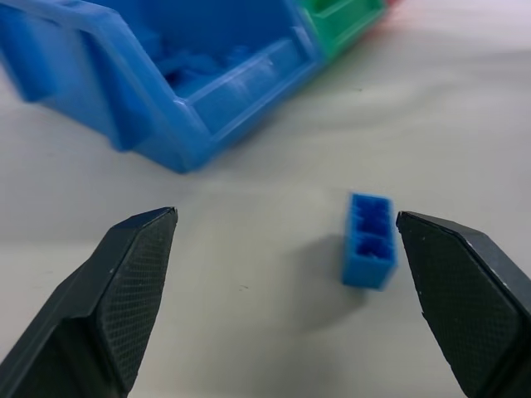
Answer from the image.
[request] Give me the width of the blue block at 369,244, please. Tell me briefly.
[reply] Around 1.7 cm, I'd say.
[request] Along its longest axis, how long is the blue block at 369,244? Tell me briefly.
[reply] About 3.8 cm.
